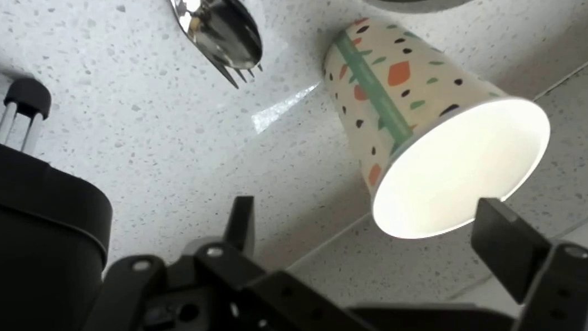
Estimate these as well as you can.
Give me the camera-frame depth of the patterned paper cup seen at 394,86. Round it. 0.20 m
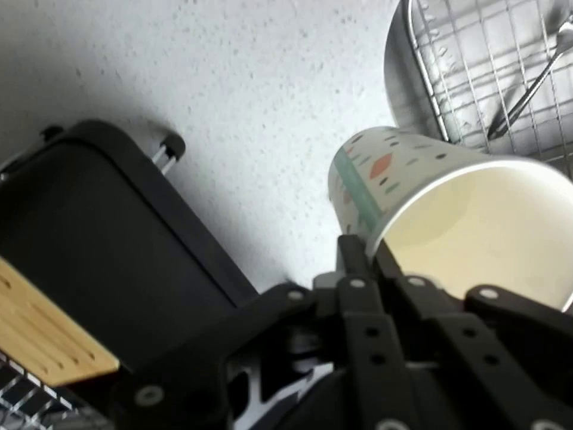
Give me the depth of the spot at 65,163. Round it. 0.26 m
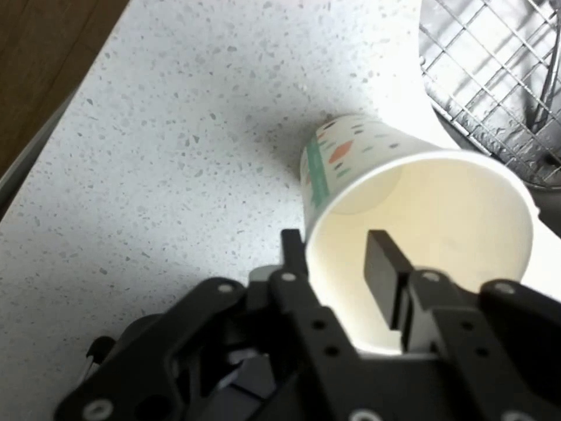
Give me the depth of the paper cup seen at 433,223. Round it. 0.22 m
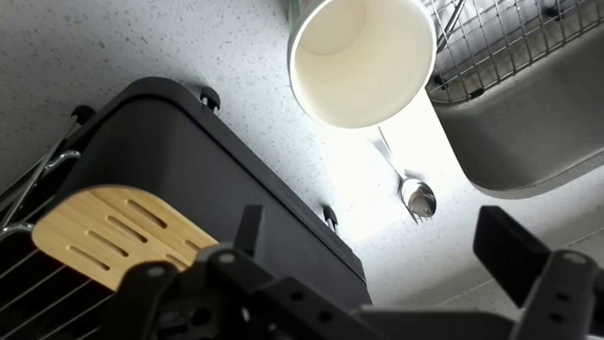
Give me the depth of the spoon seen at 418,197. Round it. 0.44 m
